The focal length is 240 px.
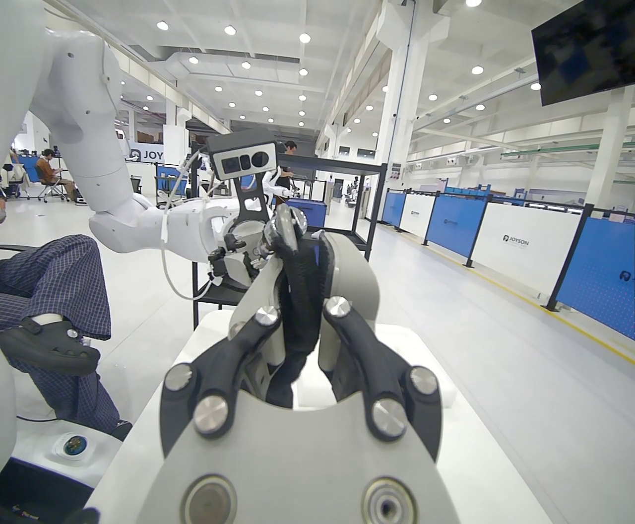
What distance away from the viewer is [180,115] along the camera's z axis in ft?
16.64

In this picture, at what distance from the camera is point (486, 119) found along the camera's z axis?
5167mm

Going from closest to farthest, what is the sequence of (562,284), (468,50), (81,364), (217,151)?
(217,151) → (81,364) → (562,284) → (468,50)

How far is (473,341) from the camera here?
1.76 metres

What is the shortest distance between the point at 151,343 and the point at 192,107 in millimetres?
5927

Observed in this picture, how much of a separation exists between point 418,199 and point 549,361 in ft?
12.29

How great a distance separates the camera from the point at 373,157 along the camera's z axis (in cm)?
547.2

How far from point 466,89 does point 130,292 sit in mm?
6487

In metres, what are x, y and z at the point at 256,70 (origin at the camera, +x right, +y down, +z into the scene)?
(-1.142, -4.010, 5.155)

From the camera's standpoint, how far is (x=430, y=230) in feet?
14.52

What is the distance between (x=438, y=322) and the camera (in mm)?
1948

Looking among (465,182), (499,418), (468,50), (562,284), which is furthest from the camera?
(465,182)

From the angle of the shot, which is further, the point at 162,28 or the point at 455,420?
the point at 162,28

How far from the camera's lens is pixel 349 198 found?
487.0 cm

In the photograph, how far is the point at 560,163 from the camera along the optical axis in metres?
3.70

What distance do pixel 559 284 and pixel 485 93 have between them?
4152 millimetres

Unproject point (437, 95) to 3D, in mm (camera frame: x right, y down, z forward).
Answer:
(2843, -3443, 5057)

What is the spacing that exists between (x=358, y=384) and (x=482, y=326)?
2496 millimetres

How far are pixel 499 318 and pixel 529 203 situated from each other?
5.459ft

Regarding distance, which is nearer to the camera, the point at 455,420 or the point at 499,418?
the point at 455,420

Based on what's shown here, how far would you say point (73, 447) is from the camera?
448 mm

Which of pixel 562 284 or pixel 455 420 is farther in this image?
pixel 562 284

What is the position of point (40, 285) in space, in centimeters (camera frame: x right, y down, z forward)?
(-69.9, 8.6, 58.7)
